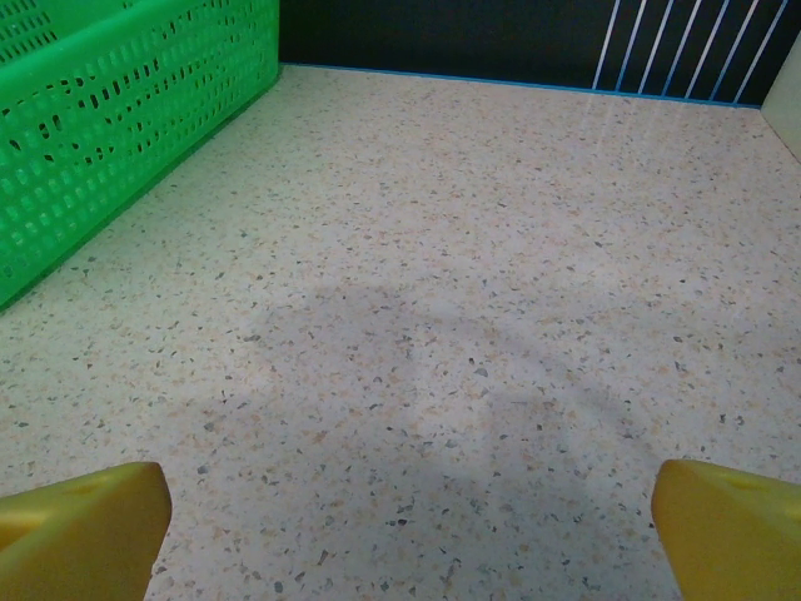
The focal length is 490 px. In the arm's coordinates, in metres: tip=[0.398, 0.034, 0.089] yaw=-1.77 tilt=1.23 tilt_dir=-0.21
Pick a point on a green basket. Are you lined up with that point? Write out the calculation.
Green basket: pixel (115, 87)
Going straight down, the gripper lands at: (405, 596)
Error right in the image ~ -0.137 m
Error up in the image ~ 0.193 m
Image right, in the arm's axes = (cos(yaw), sin(yaw)) = (cos(-1.77), sin(-1.77)) = (-0.198, -0.980)
Image up, in the arm's axes = (-sin(yaw), cos(yaw)) = (0.980, -0.198)
Move = error right * image right + error up * image up = -0.137 * (-0.198, -0.980) + 0.193 * (0.980, -0.198) = (0.216, 0.096) m
Target = tip + move = (0.398, 0.034) + (0.216, 0.096) = (0.614, 0.130) m
Length of the move = sqrt(0.216**2 + 0.096**2) = 0.236 m
Lined up (within 0.02 m)? 0.236 >= 0.02, so no
